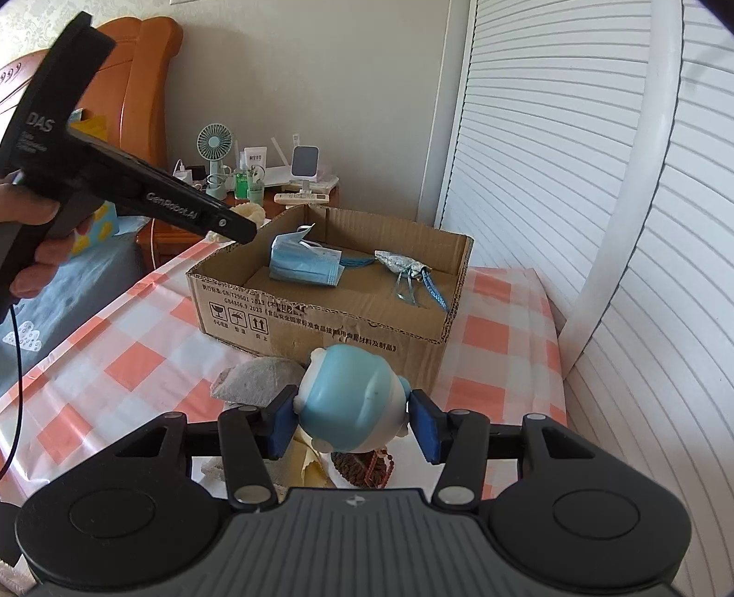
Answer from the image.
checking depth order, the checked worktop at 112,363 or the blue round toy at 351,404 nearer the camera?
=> The blue round toy
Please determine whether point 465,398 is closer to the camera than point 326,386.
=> No
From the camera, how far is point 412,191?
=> 1153mm
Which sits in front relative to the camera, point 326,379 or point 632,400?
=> Point 326,379
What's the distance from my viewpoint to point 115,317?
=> 357mm
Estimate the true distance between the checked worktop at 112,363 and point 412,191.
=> 1051mm
